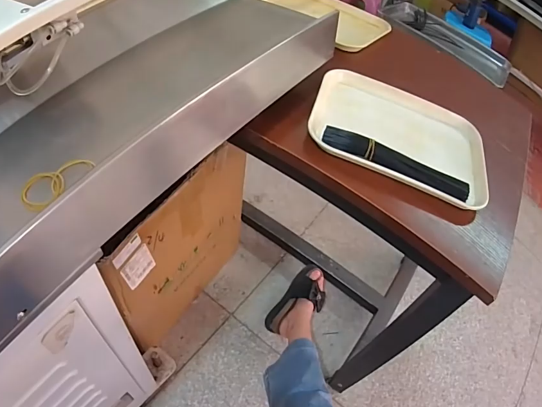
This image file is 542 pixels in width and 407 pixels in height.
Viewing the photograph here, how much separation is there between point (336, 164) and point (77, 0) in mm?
402

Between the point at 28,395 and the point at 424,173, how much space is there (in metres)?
0.634

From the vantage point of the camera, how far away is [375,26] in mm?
888

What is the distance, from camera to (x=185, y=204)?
2.617 feet

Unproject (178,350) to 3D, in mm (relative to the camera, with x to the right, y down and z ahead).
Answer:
(-265, 428, 1079)

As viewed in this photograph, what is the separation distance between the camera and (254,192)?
58.16 inches

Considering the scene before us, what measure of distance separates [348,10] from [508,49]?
244.7 centimetres

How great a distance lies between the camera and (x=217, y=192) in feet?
2.952

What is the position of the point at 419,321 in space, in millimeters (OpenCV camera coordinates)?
(272, 191, 645)

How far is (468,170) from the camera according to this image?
24.01 inches

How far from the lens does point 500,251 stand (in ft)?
1.713

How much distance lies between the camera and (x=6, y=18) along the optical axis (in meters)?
0.320

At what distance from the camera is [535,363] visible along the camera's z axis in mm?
1252

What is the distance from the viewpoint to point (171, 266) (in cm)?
85.5

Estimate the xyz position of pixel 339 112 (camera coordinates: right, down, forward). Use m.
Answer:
(0.112, -0.143, 0.608)
